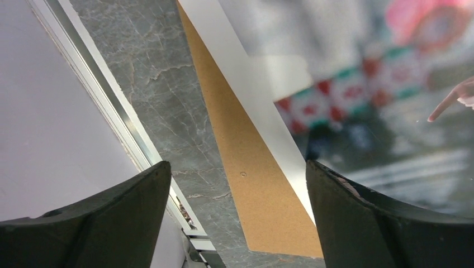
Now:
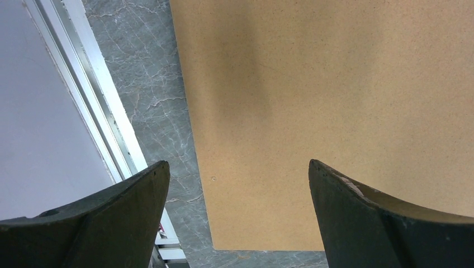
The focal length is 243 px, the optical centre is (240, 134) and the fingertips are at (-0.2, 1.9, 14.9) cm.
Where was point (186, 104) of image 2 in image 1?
[196, 74]
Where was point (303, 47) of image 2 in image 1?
out of view
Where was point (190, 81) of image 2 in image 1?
[195, 39]
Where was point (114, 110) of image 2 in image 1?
[114, 87]
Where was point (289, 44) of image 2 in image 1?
out of view
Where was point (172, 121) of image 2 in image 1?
[181, 99]
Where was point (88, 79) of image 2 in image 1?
[77, 48]
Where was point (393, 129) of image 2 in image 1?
out of view
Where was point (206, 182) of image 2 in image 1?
[233, 179]
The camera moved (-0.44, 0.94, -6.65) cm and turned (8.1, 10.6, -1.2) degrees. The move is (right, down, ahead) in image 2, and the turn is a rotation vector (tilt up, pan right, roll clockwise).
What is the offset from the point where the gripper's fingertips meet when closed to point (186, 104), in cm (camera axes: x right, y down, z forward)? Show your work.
Same point in image 1: (196, 74)
Lens distortion: small
Without the rotation = (196, 74) rotated by (-8.1, -10.6, 1.2) degrees = (150, 106)
Disparity in x = 150 - 186 = -36 px
Pixels from centre = 150 - 240 = -90 px
Depth = (focal length · move right - pixels from centre · move ahead) / disparity = (243 · (-0.44) - (-90) · (-6.65)) / (-36) = (-106.92 - 598.5) / (-36) = -705.42 / (-36) = 19.6 cm
Right of the camera = (x - centre x) · depth / focal length = (186 - 240) · 19.6 / 243 = -4.4 cm
Down from the camera = (y - centre y) · depth / focal length = (104 - 134) · 19.6 / 243 = -2.4 cm
Offset = (right, down, depth) - fingertips = (-4.4, -2.4, 19.6) - (-0.2, 1.9, 14.9) = (-4.2, -4.3, 4.7) cm
Between the fingers? no
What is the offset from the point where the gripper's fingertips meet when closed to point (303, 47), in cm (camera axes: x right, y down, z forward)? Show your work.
Same point in image 1: out of view, so can't triangulate
Depth ≈ 17.1 cm
Right of the camera = (x - centre x) · depth / focal length = (303 - 240) · 17.1 / 243 = 4.4 cm
Down from the camera = (y - centre y) · depth / focal length = (47 - 134) · 17.1 / 243 = -6.1 cm
Offset = (right, down, depth) - fingertips = (4.4, -6.1, 17.1) - (-0.2, 1.9, 14.9) = (4.6, -8.0, 2.2) cm
Between the fingers? no
